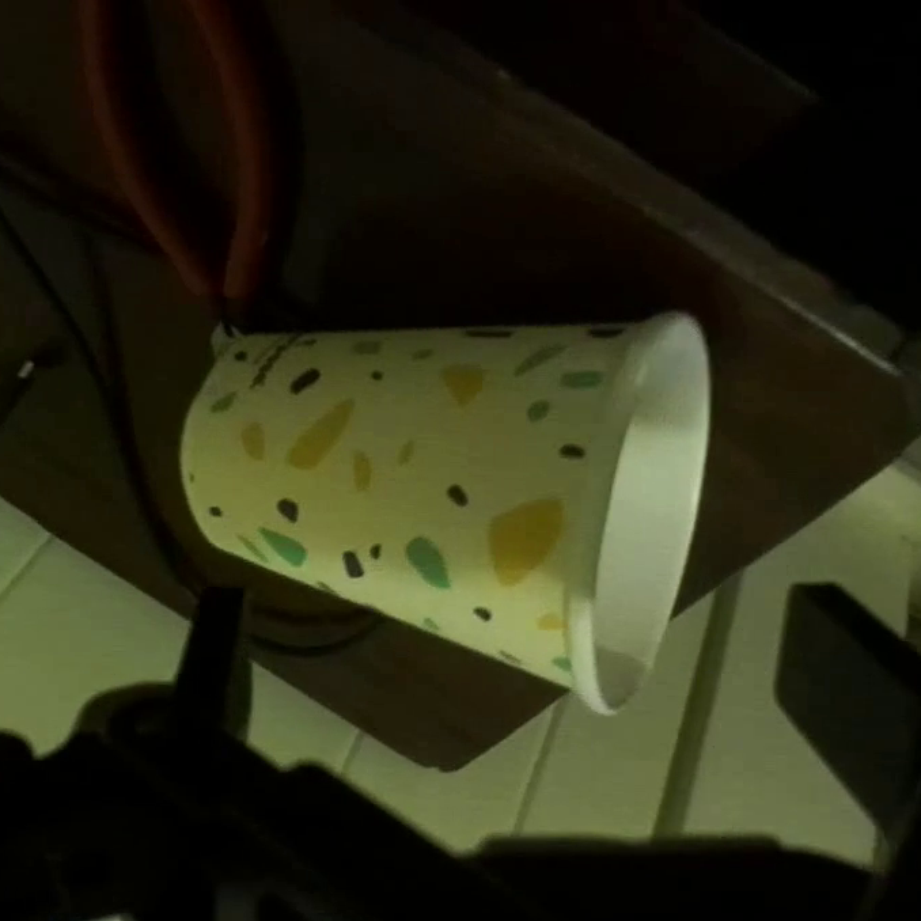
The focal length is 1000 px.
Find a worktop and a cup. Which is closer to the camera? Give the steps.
Worktop: pixel (438, 707), depth ≈ 39.2 cm
Cup: pixel (413, 489), depth ≈ 21.6 cm
Comparison: 21.6 < 39.2
Answer: cup
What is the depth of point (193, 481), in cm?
26.0
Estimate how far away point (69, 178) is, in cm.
29.3
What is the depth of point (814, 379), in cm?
23.1
